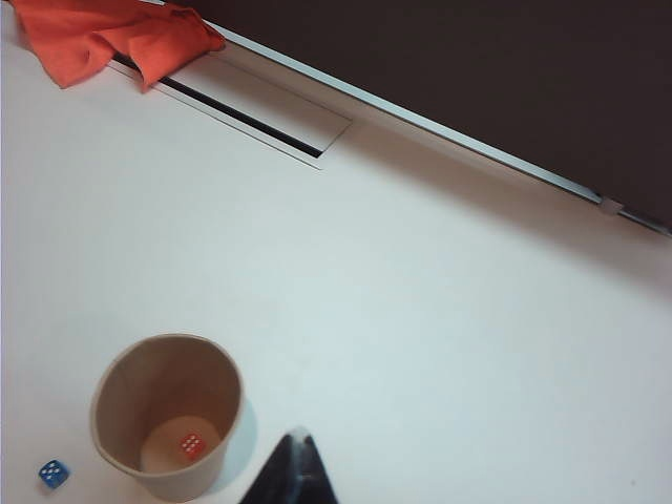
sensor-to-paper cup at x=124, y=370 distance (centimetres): 25.5
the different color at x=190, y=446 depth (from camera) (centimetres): 31.5
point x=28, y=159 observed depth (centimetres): 45.6
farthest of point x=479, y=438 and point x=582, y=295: point x=582, y=295
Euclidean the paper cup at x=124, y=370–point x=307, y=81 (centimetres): 47.5
